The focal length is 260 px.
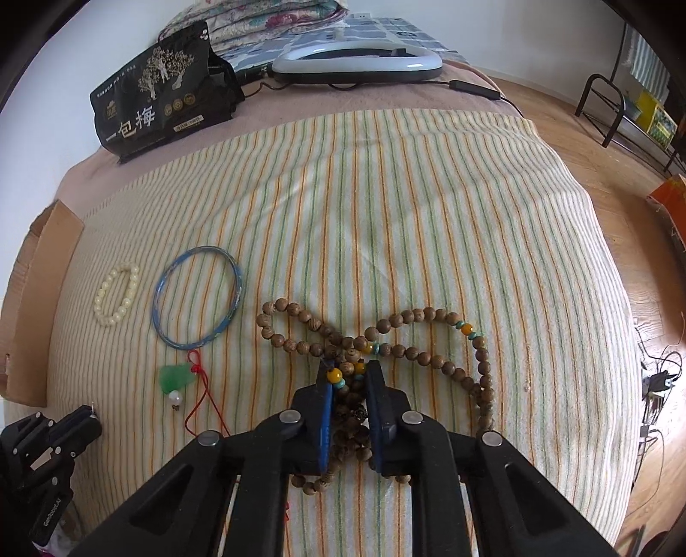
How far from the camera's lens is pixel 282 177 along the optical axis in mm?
173

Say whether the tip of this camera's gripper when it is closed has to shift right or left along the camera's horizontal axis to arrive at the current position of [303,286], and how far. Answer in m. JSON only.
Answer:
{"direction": "left", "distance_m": 0.023}

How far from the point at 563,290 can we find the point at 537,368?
55 mm

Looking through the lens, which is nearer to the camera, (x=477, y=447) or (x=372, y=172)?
(x=477, y=447)

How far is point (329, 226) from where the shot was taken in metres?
0.155

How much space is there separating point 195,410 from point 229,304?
6.5 cm

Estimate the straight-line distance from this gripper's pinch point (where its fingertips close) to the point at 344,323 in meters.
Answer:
0.024

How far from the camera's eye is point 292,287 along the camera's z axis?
0.141 meters

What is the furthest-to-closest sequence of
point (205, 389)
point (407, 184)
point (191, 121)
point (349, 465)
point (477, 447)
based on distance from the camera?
point (191, 121)
point (407, 184)
point (205, 389)
point (349, 465)
point (477, 447)

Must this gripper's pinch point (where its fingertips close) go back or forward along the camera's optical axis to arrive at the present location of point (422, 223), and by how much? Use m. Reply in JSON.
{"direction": "forward", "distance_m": 0.019}

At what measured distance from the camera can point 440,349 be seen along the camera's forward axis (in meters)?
0.121

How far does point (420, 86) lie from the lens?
0.235 metres

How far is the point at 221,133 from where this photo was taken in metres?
0.234

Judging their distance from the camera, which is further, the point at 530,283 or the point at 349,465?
the point at 530,283

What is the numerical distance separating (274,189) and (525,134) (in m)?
0.252

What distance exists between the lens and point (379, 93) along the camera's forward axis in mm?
231

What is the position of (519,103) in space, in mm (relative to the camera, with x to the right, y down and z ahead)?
(263, -292, 247)

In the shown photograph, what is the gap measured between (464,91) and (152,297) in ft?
1.295

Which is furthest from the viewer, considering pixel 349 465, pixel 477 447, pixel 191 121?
pixel 191 121

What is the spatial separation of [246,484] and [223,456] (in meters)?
0.017

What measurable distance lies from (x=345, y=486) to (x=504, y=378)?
9.4cm

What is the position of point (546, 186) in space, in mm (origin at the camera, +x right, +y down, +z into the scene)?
(162, -89, 151)

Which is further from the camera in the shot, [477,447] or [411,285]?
[411,285]

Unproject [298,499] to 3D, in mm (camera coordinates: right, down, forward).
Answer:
(-22, 98, 99)

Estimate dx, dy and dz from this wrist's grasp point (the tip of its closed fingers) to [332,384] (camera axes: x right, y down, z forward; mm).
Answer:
(-6, -3, -31)

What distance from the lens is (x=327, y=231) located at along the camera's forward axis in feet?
0.504

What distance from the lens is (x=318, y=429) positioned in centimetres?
7.3
